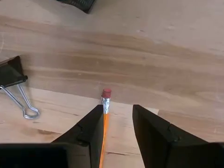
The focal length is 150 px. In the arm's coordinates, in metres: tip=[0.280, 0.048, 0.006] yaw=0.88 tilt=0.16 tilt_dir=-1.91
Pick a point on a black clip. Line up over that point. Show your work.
Black clip: pixel (5, 74)
Spot straight below the gripper: (121, 99)
Gap right in the picture ≈ -0.088 m
Gap up in the picture ≈ 0.022 m
Picture right, in the arm's axes = (cos(yaw), sin(yaw)) = (cos(0.88), sin(0.88)) = (0.637, 0.771)
Picture up, in the arm's axes = (-sin(yaw), cos(yaw)) = (-0.771, 0.637)
Move = gap right × picture right + gap up × picture up = -0.088 × (0.637, 0.771) + 0.022 × (-0.771, 0.637) = (-0.073, -0.054) m
Target = tip + move = (0.280, 0.048) + (-0.073, -0.054) = (0.207, -0.006) m
Distance to move = √((-0.073)² + (-0.054)²) = 0.091 m
Lined up already (within 0.02 m)? 0.091 ≥ 0.02, so no
